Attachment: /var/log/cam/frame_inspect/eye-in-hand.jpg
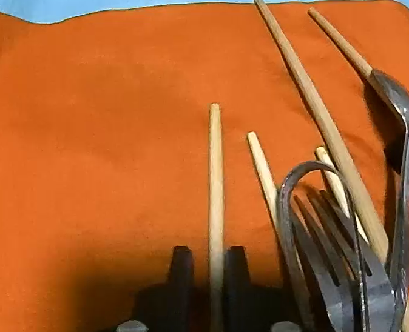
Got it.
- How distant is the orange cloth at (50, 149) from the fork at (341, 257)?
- Going straight from the fork at (341, 257) to the orange cloth at (50, 149) covers 4.5 inches.
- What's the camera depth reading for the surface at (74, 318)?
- The distance from the camera to the surface at (74, 318) is 4.2 inches.
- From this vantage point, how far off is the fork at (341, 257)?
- The depth of the fork at (341, 257) is 4.8 inches.
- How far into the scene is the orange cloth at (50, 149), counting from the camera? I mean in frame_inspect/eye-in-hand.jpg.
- The camera is separated from the orange cloth at (50, 149) by 5.2 inches.
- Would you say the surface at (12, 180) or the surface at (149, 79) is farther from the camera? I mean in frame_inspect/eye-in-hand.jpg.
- Depth comparison of the surface at (12, 180) and the surface at (149, 79): the farther is the surface at (149, 79).
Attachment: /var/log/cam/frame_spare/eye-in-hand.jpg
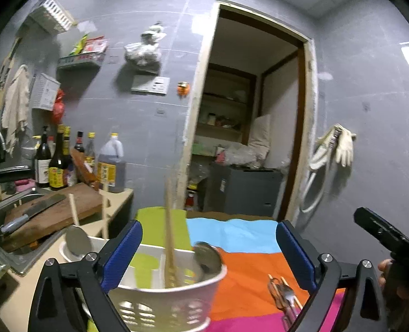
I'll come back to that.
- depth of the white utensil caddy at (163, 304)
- Judging by eye, the white utensil caddy at (163, 304) is 4.6 inches from the camera.
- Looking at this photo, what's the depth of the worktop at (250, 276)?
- From the lens, the worktop at (250, 276) is about 11.3 inches away.
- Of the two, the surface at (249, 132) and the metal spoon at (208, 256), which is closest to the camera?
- Of the surface at (249, 132) and the metal spoon at (208, 256), the one in front from the camera's view is the metal spoon at (208, 256).
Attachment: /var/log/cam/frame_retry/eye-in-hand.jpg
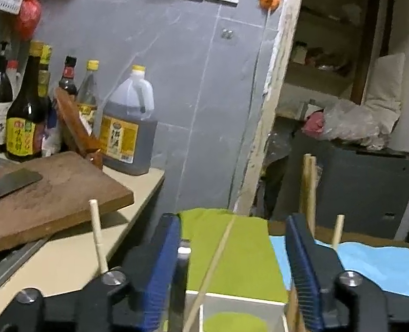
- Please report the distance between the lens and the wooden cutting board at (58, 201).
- The wooden cutting board at (58, 201) has a depth from the camera of 16.1 inches.
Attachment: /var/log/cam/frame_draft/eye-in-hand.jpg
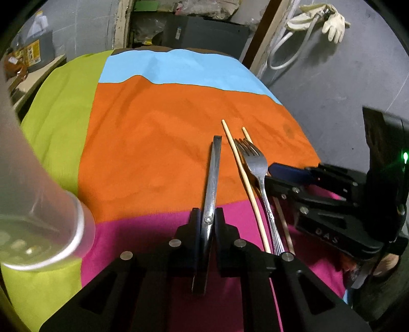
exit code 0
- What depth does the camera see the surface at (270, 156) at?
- Looking through the camera, the surface at (270, 156) is about 7.4 inches away.
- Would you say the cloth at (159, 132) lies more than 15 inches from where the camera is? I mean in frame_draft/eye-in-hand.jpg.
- Nope.
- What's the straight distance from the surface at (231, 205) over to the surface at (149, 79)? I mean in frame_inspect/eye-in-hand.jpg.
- The distance from the surface at (231, 205) to the surface at (149, 79) is 2.6 inches.
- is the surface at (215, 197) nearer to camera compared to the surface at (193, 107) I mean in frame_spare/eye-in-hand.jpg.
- Nope.
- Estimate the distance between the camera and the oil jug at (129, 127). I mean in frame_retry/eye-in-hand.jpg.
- The range from the camera to the oil jug at (129, 127) is 26.3 inches.
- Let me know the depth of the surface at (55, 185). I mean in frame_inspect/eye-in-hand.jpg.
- The surface at (55, 185) is at a depth of 5.0 inches.
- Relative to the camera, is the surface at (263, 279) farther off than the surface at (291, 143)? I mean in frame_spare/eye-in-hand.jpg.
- Nope.
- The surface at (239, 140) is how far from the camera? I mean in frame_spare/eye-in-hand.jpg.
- The depth of the surface at (239, 140) is 84.9 inches.
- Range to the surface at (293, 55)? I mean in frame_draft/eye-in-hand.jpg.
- The surface at (293, 55) appears at a camera distance of 21.7 inches.
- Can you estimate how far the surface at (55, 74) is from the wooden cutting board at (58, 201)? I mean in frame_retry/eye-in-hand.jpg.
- The distance separating the wooden cutting board at (58, 201) and the surface at (55, 74) is roughly 19.6 inches.
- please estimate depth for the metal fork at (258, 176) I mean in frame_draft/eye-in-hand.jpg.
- The camera is separated from the metal fork at (258, 176) by 5.9 inches.
